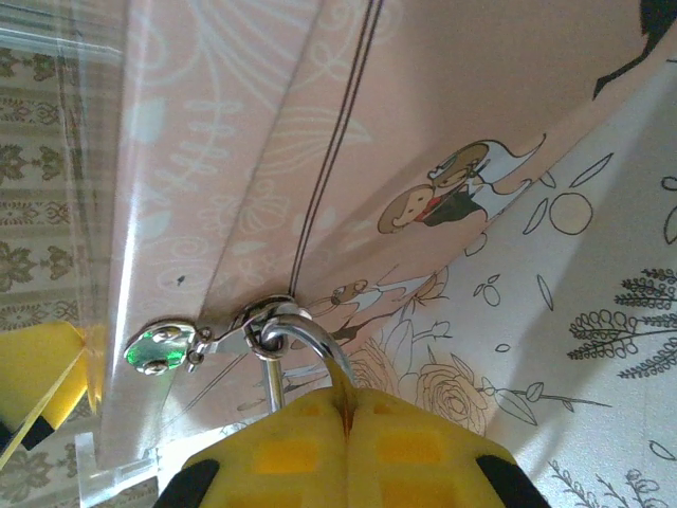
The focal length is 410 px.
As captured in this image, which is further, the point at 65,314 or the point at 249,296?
the point at 65,314

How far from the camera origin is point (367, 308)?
12.4 centimetres

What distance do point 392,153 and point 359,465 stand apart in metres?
0.049

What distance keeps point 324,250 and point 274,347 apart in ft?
0.088

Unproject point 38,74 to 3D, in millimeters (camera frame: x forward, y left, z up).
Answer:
(580, 431, 254)

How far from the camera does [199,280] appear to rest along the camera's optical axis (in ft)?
0.239

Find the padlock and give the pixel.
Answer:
[307, 340]

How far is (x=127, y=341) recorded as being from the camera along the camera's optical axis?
3.15 inches

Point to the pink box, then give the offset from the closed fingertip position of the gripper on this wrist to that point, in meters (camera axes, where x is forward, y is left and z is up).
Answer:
[456, 95], offset (-0.031, -0.016, 0.059)

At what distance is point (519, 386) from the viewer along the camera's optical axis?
10.2 centimetres

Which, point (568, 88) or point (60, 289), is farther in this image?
point (60, 289)

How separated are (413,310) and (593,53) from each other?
0.277ft

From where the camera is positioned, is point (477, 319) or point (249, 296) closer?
point (249, 296)

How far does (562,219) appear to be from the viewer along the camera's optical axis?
90mm

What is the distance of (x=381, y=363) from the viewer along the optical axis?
0.146 m

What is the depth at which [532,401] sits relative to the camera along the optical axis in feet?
0.325

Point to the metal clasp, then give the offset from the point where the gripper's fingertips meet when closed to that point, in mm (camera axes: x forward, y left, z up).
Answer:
(170, 346), offset (-9, 36, 17)

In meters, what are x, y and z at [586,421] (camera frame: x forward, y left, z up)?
(0.089, -0.054, -0.037)

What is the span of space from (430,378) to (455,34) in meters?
0.101

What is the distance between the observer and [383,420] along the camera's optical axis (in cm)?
7.5
